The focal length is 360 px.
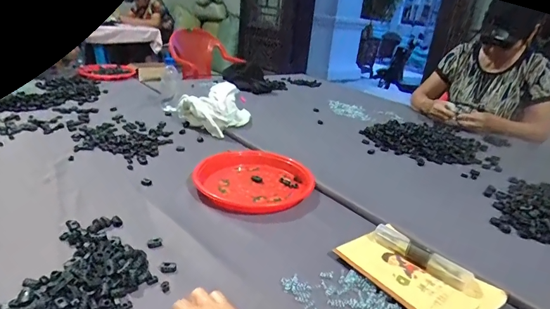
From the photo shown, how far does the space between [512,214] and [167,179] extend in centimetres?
73.0

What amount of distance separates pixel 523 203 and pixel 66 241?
2.844 ft

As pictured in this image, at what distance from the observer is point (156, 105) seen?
4.274 feet

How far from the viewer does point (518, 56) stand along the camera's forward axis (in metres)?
1.309

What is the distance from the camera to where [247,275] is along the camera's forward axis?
1.690 ft

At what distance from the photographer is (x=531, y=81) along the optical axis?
4.428ft

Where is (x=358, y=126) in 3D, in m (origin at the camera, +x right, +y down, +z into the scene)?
(0.294, -0.099, 1.257)

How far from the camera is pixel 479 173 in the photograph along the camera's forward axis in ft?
2.997

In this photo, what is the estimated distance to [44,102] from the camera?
1.213 m

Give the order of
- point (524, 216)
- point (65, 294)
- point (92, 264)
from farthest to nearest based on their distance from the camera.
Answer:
point (524, 216) → point (92, 264) → point (65, 294)

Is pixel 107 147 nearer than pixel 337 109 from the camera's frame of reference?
Yes

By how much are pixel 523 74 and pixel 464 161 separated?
0.621m

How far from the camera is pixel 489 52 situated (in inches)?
47.63

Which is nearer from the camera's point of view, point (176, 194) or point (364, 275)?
point (364, 275)

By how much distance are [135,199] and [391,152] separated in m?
0.684

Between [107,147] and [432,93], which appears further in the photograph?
[432,93]

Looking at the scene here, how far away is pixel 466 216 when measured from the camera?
1.062 metres

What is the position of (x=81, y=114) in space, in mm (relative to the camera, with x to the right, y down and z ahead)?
(-613, -125, 1137)

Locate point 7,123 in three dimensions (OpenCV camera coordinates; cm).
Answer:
(-76.6, -9.0, 102.7)

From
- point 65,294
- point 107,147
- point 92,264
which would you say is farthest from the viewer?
point 107,147

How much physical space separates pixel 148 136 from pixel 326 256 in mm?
646

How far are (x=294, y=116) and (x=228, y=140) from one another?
1.616ft

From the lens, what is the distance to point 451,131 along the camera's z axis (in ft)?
4.100
